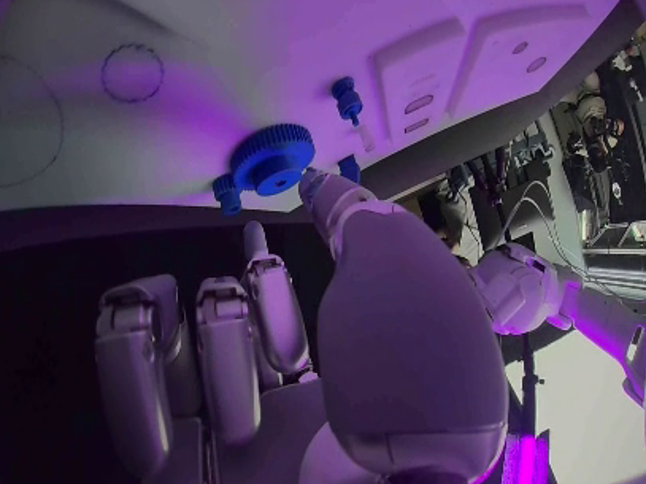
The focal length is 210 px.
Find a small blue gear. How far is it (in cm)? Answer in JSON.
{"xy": [270, 161], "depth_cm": 13.6}
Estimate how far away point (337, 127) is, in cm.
15.4
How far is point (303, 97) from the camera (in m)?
0.110
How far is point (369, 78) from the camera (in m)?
0.110
